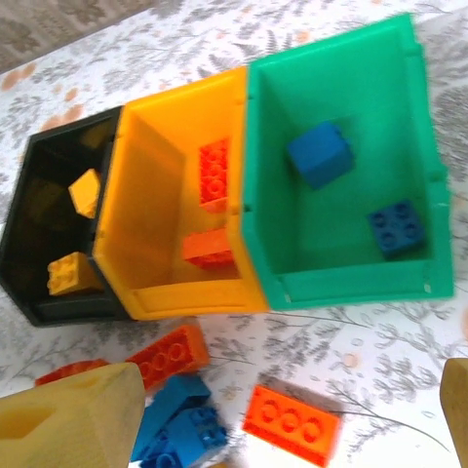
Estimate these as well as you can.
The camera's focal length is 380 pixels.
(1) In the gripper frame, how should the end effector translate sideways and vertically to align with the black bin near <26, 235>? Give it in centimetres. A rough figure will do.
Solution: 24 cm to the left, 8 cm down
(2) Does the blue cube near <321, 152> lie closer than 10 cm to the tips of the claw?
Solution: no
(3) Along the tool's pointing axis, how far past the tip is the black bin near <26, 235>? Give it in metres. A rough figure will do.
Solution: about 0.25 m
